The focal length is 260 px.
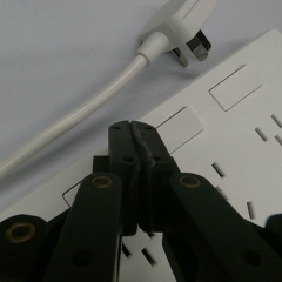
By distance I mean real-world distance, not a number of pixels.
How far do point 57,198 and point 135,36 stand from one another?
11.3 cm

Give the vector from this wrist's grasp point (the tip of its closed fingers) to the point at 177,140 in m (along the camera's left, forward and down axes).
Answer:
(-0.019, 0.012, -0.002)

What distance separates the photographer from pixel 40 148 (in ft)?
0.392

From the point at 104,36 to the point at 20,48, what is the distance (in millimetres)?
51

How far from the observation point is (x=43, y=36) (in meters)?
0.149

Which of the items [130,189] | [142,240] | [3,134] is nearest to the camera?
[130,189]

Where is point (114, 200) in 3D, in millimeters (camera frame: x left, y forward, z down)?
(7, 66, 15)

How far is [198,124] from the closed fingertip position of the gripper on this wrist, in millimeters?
36

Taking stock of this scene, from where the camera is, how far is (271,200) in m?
0.129

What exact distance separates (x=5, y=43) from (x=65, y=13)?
0.042 meters

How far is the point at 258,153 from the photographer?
133mm

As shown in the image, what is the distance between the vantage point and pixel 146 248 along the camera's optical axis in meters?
0.109

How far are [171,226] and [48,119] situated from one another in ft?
0.308

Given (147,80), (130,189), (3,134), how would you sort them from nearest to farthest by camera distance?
(130,189) → (3,134) → (147,80)

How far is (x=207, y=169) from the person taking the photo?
124mm

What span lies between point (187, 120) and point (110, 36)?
0.250 feet

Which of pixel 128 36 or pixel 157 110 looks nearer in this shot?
pixel 157 110

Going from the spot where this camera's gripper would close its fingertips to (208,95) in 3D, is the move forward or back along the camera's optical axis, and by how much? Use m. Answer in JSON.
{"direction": "forward", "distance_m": 0.023}

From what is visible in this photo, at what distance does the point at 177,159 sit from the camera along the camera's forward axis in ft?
0.400

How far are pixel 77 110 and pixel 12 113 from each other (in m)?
0.041

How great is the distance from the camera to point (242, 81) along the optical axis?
0.141 meters

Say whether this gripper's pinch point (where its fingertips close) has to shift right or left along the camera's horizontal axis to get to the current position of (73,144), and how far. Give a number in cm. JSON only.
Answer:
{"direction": "left", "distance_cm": 3.5}

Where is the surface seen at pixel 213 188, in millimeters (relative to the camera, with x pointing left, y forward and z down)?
(-20, 74, 13)

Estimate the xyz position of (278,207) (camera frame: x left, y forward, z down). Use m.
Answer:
(-0.065, 0.128, 0.032)

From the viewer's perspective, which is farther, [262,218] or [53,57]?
[53,57]

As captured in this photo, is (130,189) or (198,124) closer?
(130,189)

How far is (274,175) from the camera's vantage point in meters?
0.132
